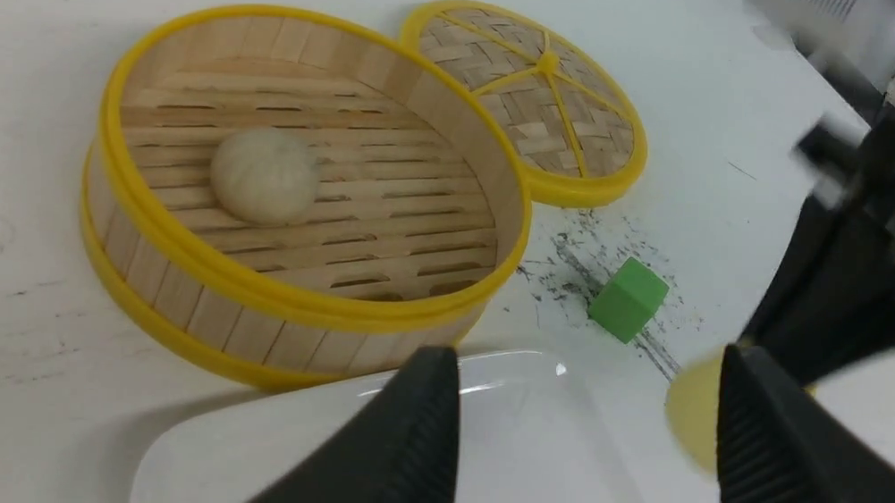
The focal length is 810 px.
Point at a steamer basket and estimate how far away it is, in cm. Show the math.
Pixel: (295, 305)
Edges: (94, 144), (516, 265)
Span in the image = sqrt((516 - 94)**2 + (265 - 144)**2) = 439 px
True span ~ 20.2 cm
Depth = focal length * true span / span in the image = 810 * 20.2 / 439 = 37.3 cm
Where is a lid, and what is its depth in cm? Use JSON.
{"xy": [558, 104], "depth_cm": 62.2}
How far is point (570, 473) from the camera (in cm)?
42.4
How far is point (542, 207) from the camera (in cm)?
58.1
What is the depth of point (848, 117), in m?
1.01
